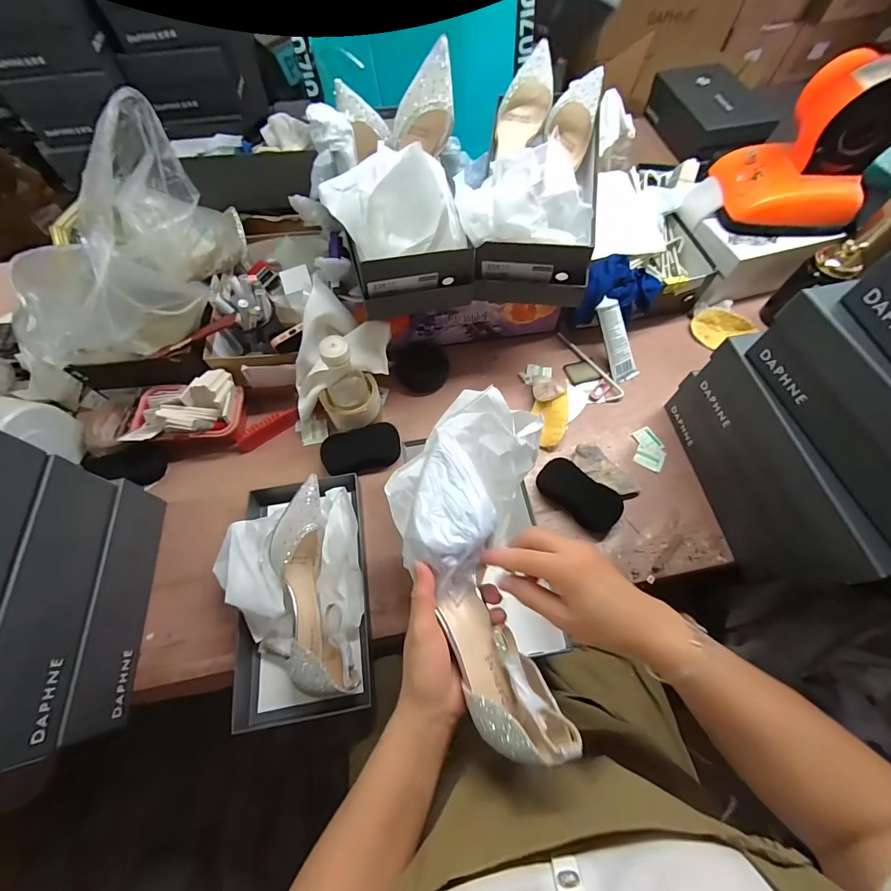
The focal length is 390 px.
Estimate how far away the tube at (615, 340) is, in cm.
67.5
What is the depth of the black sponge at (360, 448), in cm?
62.8
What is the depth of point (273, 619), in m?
0.464
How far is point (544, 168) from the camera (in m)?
0.476
